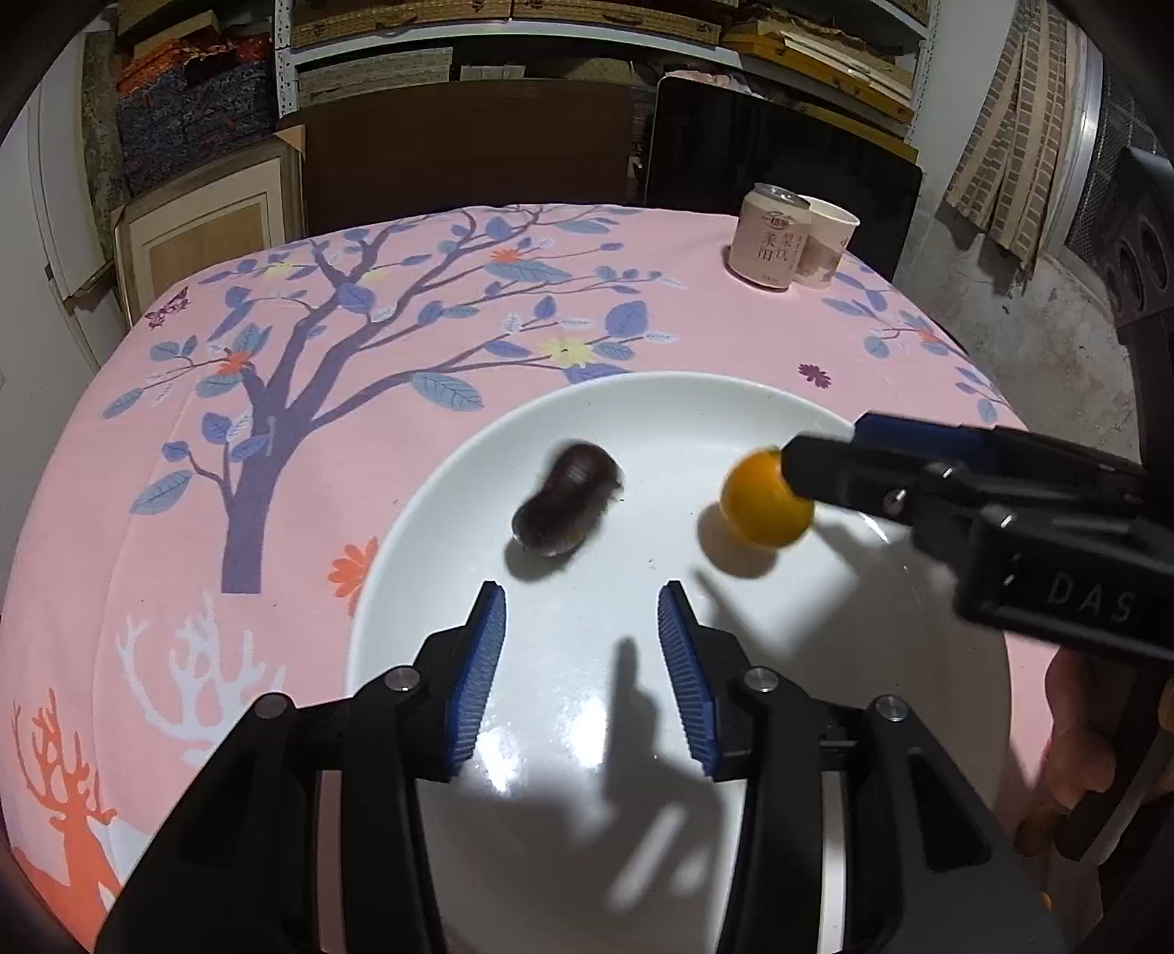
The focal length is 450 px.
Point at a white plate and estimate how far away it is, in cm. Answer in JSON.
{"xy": [580, 833], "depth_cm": 10.9}
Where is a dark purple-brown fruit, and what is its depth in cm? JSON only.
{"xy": [572, 498], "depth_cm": 14.9}
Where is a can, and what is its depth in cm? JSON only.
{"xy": [772, 230], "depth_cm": 31.8}
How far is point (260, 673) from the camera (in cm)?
13.0
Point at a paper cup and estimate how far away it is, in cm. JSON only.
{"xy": [833, 227], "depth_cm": 32.5}
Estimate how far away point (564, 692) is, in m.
0.140
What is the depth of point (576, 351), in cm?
26.5
